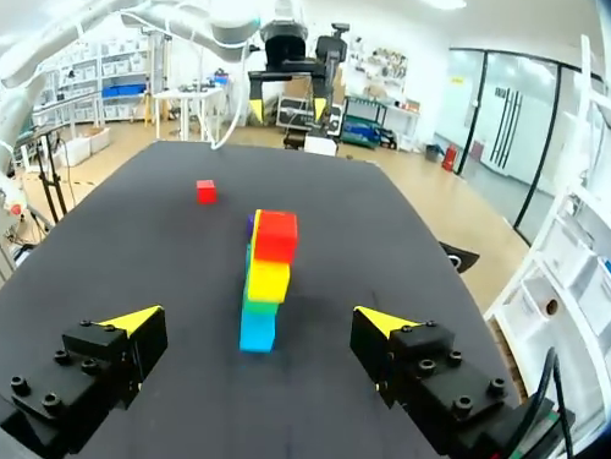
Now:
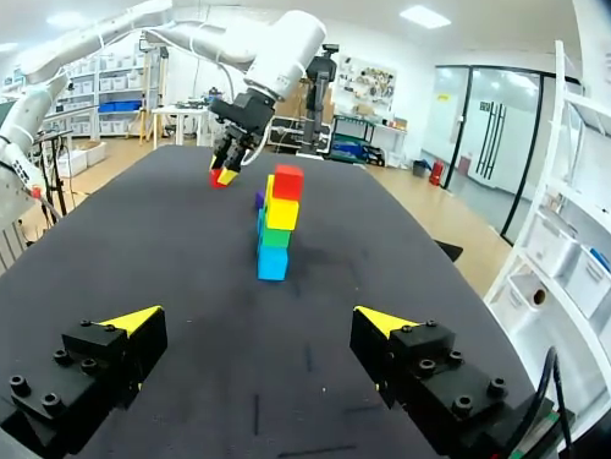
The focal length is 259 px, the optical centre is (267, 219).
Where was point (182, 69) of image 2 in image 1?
[186, 50]
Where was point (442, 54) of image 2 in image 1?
[457, 36]
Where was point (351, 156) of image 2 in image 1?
[363, 138]
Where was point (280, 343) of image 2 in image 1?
[258, 438]
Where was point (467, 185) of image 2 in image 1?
[480, 172]
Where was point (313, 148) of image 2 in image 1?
[323, 131]
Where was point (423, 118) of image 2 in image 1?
[436, 101]
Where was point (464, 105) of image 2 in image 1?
[479, 90]
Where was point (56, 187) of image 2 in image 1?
[54, 183]
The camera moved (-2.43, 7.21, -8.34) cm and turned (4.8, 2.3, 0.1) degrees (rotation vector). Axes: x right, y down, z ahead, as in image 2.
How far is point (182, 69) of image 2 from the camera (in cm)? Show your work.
In image 1: (186, 50)
Lens distortion: too large to triangulate
Depth ≈ 380.3 cm
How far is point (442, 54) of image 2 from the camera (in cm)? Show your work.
In image 1: (457, 36)
Lens distortion: too large to triangulate
Depth ≈ 347.2 cm
